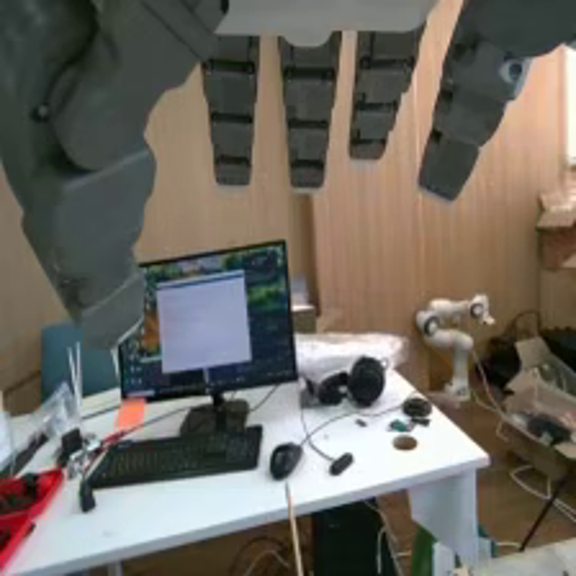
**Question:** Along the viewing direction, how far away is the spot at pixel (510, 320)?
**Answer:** 3002 mm

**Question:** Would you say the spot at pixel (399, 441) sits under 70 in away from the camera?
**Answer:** yes

